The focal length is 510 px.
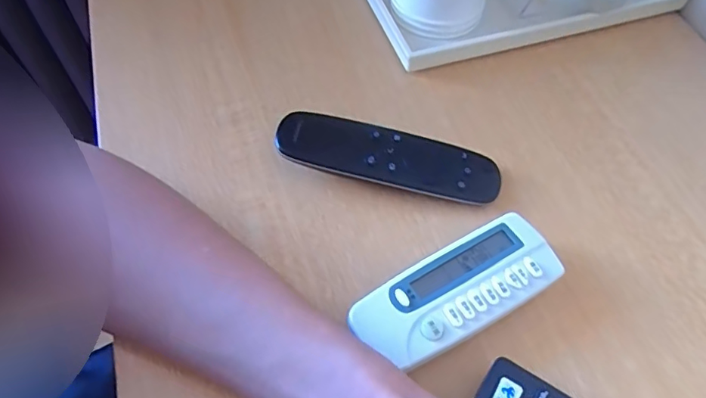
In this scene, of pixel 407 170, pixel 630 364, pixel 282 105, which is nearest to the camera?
pixel 630 364

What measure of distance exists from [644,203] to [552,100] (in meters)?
0.096

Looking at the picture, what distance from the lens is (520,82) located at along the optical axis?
0.377 m

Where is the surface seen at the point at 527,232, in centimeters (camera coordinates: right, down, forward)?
(9.5, 1.8, 28.0)

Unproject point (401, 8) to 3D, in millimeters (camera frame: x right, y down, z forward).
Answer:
(36, -141, 382)

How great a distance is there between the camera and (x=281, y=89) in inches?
13.84

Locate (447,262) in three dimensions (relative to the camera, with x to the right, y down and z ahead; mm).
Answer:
(50, 34, 272)

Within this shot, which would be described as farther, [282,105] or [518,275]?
[282,105]

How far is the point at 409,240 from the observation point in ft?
0.994

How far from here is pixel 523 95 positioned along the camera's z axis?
370 mm

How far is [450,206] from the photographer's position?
0.314 m

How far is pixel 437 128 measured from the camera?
1.136 feet

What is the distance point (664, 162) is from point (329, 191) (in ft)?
0.722

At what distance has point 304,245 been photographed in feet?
0.985

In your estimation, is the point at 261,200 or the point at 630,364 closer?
the point at 630,364

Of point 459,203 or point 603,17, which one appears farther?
point 603,17

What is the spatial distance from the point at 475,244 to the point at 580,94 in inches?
6.59

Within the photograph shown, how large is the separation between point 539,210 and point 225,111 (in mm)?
215

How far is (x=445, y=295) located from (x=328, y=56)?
0.201 metres

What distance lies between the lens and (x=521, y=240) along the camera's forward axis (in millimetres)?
278

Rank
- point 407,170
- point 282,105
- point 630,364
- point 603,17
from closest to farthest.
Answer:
point 630,364
point 407,170
point 282,105
point 603,17

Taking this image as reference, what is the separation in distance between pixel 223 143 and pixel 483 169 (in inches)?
6.62

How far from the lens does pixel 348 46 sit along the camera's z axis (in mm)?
380
